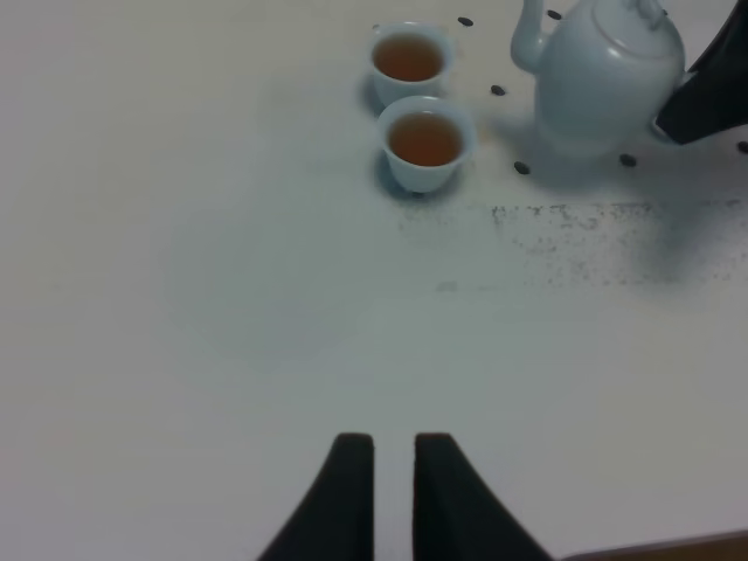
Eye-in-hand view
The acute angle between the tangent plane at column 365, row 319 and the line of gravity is 90°.
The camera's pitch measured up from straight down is 34°.
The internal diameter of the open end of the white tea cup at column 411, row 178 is 0.05 m.
